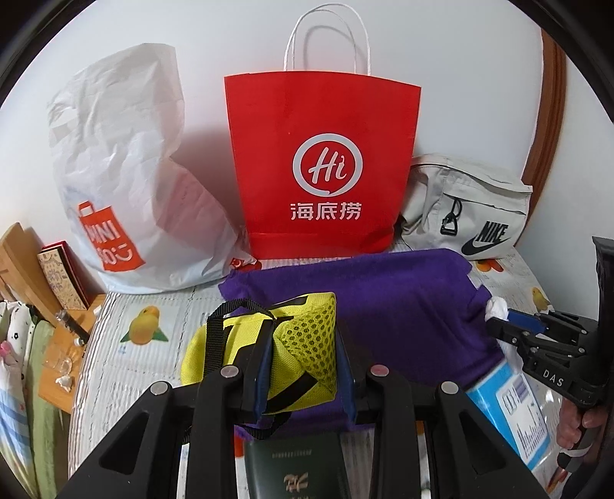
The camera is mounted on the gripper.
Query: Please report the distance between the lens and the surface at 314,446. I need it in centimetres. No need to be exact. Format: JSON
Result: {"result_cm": 14}
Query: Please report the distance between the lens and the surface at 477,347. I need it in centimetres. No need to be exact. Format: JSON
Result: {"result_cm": 24}
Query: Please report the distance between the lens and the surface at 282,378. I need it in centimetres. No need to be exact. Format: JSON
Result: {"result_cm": 9}
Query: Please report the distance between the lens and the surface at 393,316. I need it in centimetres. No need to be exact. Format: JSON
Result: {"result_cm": 30}
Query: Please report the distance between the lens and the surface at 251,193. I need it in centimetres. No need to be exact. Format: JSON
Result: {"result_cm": 29}
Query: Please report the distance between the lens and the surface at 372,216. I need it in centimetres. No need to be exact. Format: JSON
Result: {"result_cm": 32}
